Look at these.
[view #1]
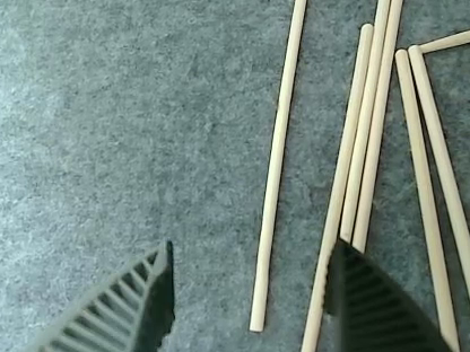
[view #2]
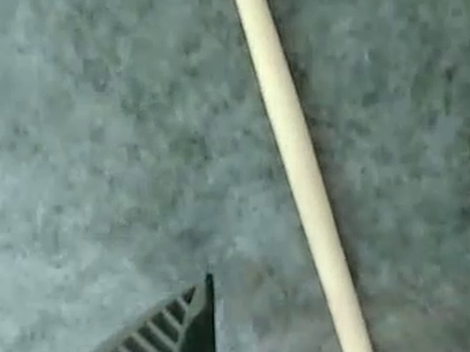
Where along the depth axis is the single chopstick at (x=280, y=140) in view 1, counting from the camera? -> about 242 millimeters
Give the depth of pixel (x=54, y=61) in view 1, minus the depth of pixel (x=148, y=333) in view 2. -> 166 millimeters
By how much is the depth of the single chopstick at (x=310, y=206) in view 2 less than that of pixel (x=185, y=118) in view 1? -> 139 millimeters
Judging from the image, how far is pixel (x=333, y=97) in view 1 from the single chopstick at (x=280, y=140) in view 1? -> about 33 millimeters
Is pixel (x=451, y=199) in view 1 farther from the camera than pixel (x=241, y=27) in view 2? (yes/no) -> yes
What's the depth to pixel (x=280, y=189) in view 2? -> about 117 millimeters
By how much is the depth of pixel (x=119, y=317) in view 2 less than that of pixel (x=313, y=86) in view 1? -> 122 millimeters
